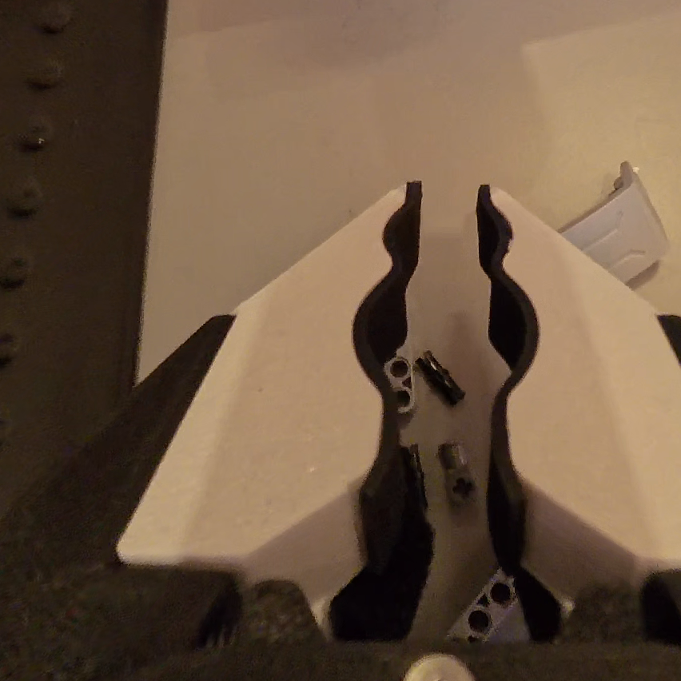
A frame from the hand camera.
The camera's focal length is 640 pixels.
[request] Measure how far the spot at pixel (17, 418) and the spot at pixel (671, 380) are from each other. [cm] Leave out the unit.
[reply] 16.3
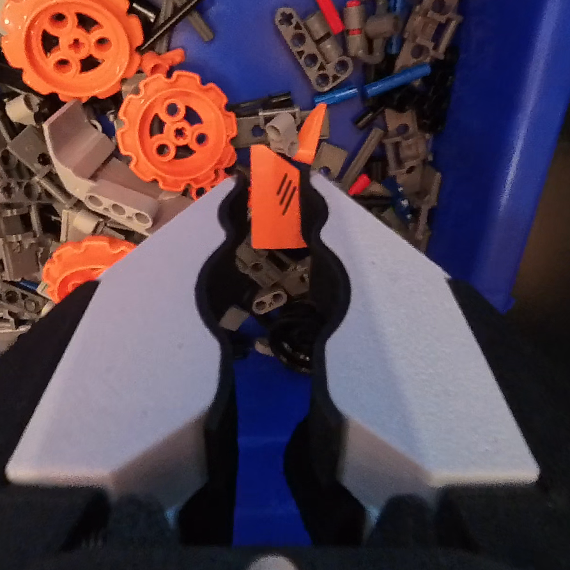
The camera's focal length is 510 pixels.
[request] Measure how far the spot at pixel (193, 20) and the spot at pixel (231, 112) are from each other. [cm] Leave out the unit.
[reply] 3.2
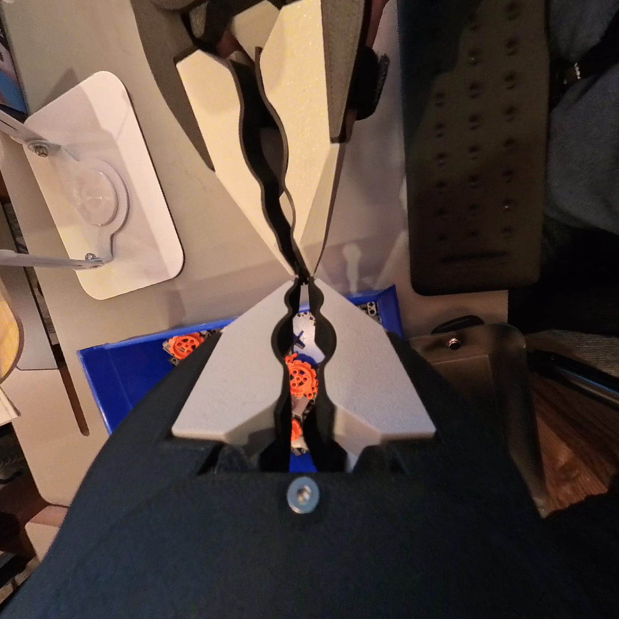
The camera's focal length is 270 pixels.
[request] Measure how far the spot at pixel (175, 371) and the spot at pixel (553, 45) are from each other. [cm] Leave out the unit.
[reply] 30.9
